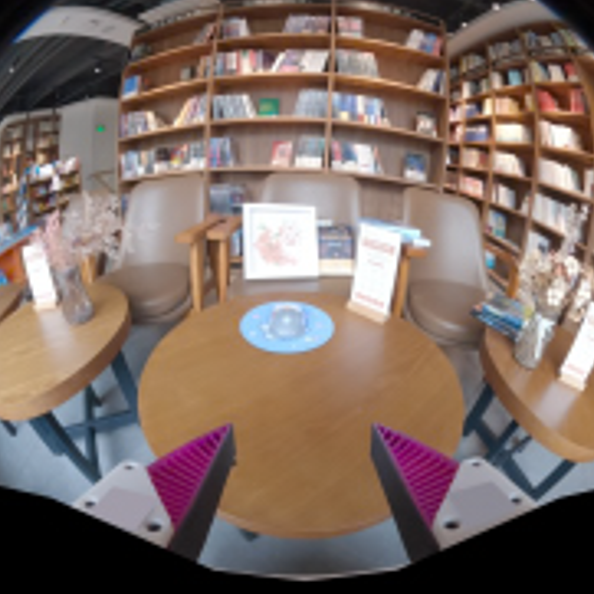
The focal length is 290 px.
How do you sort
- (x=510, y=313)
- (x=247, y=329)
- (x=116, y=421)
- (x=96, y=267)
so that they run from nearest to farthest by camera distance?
(x=247, y=329) → (x=510, y=313) → (x=116, y=421) → (x=96, y=267)

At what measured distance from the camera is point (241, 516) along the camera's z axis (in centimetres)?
25.6

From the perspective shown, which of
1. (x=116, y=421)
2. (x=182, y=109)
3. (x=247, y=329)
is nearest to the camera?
(x=247, y=329)

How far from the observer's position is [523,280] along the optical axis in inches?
17.76

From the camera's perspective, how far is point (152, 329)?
1.479 m

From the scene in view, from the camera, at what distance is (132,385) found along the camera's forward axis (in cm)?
75.7

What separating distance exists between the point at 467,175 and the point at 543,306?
378.3 centimetres

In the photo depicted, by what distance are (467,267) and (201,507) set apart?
1432 mm

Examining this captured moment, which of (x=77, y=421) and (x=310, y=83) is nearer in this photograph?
(x=77, y=421)

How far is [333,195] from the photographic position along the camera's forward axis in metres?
1.226

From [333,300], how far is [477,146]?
3523mm

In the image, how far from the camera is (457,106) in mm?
2919

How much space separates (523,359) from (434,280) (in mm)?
737

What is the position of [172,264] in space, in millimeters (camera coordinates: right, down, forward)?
(-569, -158, 1223)

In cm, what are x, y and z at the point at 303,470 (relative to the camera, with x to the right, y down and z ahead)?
(0.7, 22.3, 32.2)

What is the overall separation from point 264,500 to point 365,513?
0.125 m

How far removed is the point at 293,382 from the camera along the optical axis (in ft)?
1.551

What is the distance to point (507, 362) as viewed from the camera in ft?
1.732

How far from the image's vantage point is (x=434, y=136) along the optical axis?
1741 millimetres

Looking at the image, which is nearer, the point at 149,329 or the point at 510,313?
the point at 510,313

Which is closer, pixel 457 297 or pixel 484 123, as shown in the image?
pixel 457 297

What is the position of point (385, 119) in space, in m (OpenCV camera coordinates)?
(0.622, -1.301, 1.717)

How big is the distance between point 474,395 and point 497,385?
0.843 metres
